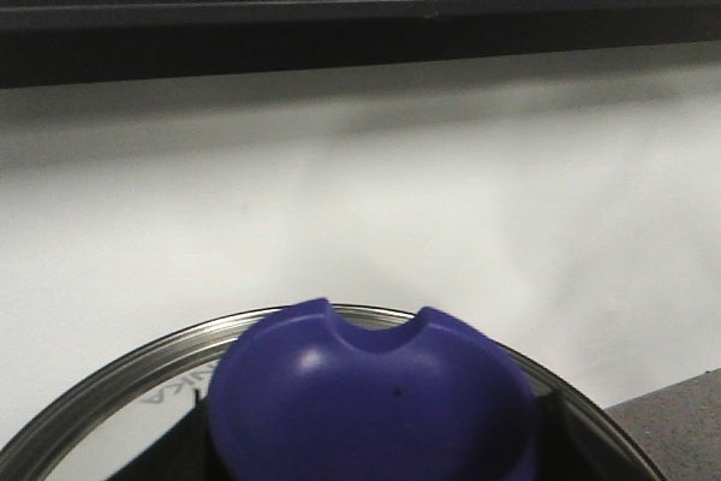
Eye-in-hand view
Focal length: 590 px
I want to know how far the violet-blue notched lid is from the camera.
11.1 cm

